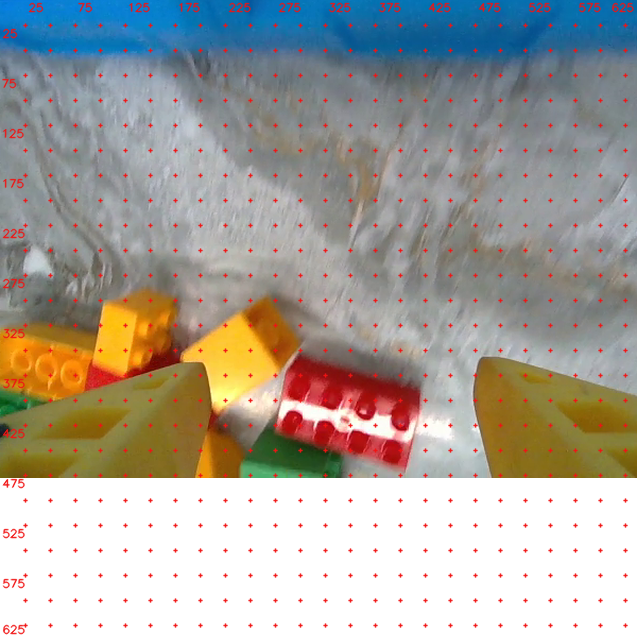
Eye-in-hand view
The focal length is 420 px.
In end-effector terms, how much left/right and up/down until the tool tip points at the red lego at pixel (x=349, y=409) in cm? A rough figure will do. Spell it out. Right by zero centimetres, then down by eight centimetres
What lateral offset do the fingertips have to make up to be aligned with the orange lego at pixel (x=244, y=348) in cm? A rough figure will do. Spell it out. Left by four centimetres
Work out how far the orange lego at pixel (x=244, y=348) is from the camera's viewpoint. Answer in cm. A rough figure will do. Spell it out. Eighteen centimetres
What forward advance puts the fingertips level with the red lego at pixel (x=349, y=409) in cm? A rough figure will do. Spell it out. Six centimetres
